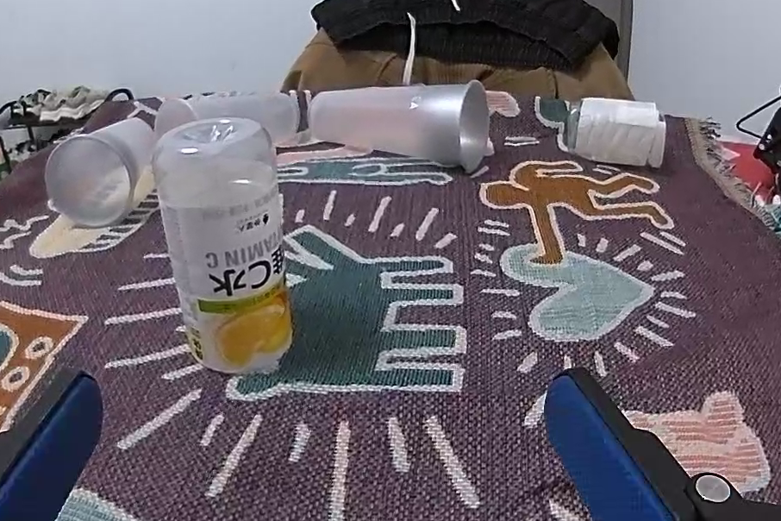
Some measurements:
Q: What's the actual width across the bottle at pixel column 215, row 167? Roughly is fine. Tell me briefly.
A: Approximately 6cm.
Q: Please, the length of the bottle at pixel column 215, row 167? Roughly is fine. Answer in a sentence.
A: It's 14cm long.
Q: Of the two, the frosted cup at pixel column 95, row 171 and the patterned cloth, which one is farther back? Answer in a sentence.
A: The frosted cup is farther.
